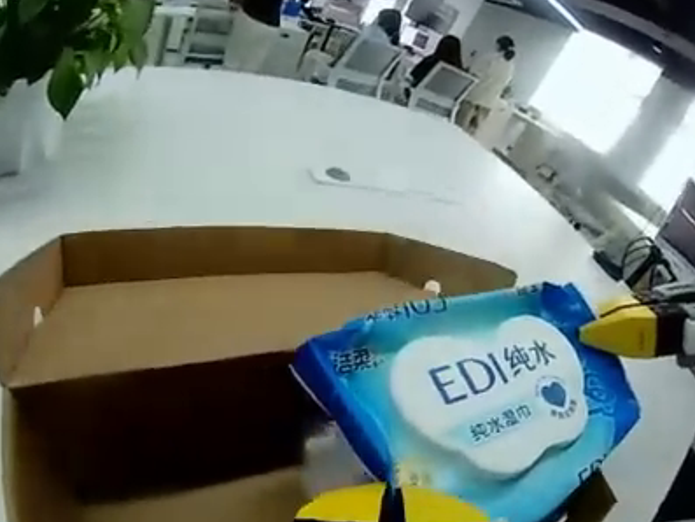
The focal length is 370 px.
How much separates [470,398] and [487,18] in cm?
651.1

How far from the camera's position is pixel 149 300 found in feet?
0.715

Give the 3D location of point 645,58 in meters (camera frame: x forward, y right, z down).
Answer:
(2.988, 3.526, -2.785)

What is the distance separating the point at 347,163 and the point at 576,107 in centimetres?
479.8

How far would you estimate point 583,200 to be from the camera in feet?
8.057

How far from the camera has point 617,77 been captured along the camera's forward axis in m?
3.375

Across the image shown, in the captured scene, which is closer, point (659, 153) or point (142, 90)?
point (142, 90)

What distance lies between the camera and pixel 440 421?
0.407 ft

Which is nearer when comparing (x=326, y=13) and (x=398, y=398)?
(x=398, y=398)

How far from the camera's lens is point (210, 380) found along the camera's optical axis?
0.154 m

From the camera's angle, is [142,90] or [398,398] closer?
[398,398]

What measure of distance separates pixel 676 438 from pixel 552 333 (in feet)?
1.531

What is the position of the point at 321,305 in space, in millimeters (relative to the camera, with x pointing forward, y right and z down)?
(240, -17, 29)

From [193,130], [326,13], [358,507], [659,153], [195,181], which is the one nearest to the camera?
[358,507]

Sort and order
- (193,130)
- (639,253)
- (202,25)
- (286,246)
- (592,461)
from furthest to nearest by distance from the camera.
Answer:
(202,25) > (639,253) > (193,130) > (286,246) > (592,461)

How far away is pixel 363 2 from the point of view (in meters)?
2.677

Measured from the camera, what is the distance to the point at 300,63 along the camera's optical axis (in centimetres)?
266.4

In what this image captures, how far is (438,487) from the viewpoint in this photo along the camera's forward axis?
0.353ft

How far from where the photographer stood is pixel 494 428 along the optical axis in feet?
0.407

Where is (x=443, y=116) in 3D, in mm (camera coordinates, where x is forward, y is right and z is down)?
(2942, 785, -1268)

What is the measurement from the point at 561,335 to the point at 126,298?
271 mm

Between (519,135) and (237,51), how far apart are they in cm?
347.3

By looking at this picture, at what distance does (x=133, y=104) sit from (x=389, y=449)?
27.58 inches
